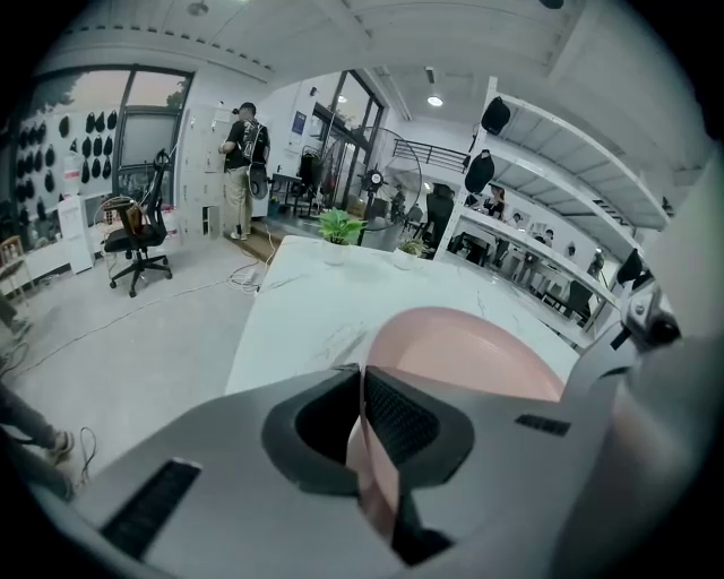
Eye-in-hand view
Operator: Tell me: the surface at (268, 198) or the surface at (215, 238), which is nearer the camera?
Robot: the surface at (215, 238)
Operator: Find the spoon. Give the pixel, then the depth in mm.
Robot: not in frame
